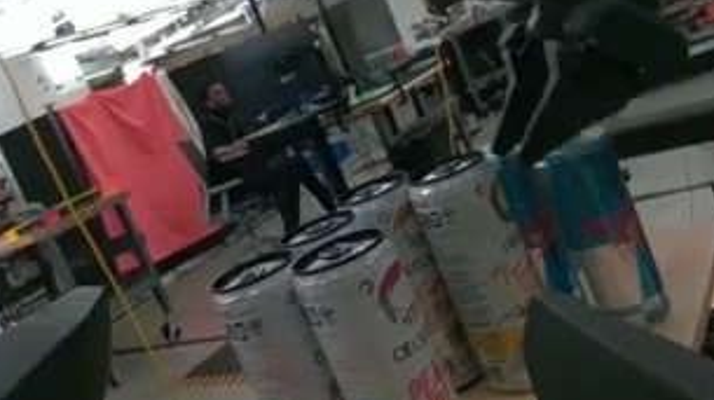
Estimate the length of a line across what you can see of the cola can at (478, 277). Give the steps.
Physical size ≈ 5.5 cm
Endpoints: (449, 290), (529, 257)
Size in the image = √((529 - 449)² + (290 - 257)²) = 87 px
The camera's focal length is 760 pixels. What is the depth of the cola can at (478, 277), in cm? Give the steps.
Depth = focal length × physical size / size in the image = 760 × 5.5 / 87 = 48.0 cm
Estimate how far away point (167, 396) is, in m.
3.748
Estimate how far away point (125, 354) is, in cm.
471.9
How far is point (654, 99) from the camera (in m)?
1.123
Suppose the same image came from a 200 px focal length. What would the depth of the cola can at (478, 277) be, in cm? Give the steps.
Depth = focal length × physical size / size in the image = 200 × 5.5 / 87 = 12.6 cm
